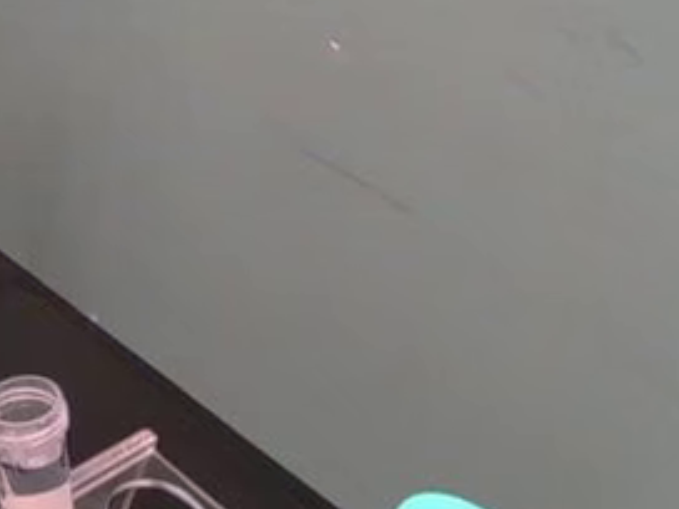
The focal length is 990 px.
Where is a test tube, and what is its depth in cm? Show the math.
Position in the image: (23, 410)
Edges: (2, 508), (71, 503)
Size in the image = sqrt((71 - 2)**2 + (508 - 503)**2) = 69 px
Actual size ~ 1.5 cm
Depth = focal length * actual size / size in the image = 990 * 1.5 / 69 = 21.5 cm
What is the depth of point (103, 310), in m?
0.960
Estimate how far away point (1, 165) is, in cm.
98.7
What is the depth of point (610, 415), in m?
0.700
